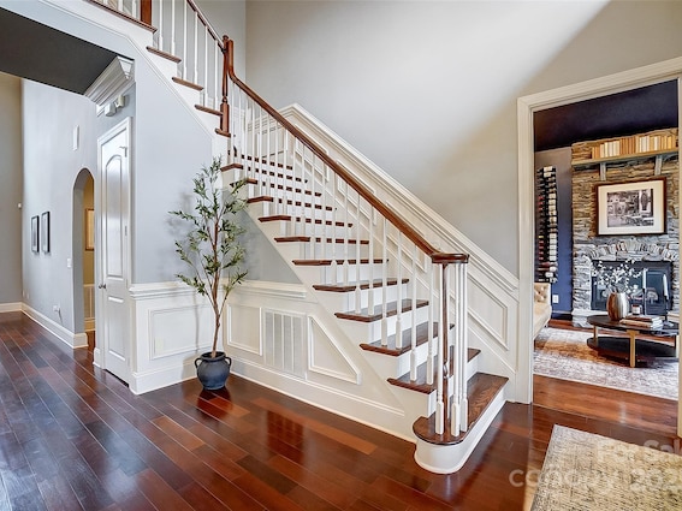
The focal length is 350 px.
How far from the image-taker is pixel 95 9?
2.70m

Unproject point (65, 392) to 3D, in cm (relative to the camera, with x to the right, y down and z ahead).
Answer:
(-230, 114, 293)

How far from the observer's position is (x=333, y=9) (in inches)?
157

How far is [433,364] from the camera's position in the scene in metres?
2.36

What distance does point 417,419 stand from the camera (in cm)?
214

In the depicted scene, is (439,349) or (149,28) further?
(149,28)

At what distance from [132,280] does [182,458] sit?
159 centimetres

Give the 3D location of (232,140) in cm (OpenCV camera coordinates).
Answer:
(-108, -115, 351)

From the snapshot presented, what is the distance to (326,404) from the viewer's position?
2.65 meters

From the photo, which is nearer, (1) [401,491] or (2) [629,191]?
(1) [401,491]

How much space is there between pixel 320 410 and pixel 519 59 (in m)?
3.08

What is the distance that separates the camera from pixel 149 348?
3.01m

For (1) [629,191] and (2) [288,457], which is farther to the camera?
(1) [629,191]

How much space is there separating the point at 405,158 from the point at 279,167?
1.44 metres

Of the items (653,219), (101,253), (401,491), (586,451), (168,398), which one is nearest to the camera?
(401,491)

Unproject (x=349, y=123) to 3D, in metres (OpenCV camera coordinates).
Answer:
(0.09, -1.42, 3.80)

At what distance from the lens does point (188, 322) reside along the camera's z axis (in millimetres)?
3283

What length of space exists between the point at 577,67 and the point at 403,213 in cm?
164

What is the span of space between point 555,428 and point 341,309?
1.60 metres

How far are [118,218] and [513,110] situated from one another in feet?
11.5

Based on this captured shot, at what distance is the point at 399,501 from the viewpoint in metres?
1.66

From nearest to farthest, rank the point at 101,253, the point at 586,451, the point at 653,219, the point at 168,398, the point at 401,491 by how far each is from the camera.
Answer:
the point at 401,491, the point at 586,451, the point at 168,398, the point at 101,253, the point at 653,219

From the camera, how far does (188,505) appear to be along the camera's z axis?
5.34 feet
